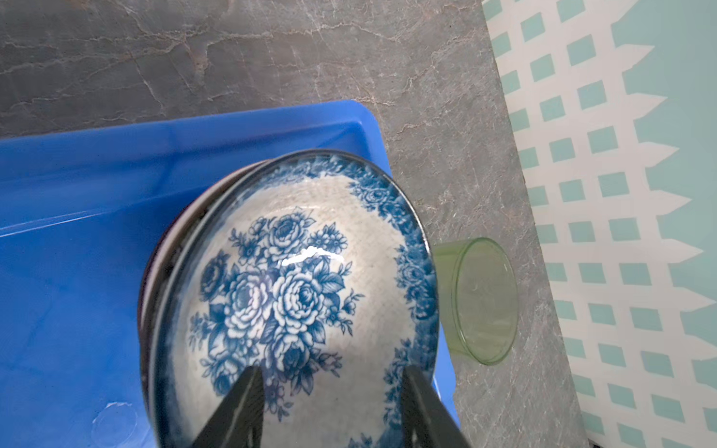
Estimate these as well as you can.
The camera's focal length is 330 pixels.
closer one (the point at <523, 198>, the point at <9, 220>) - The point at <9, 220>.
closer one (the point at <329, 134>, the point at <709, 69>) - The point at <329, 134>.
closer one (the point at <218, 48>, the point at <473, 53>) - The point at <218, 48>.
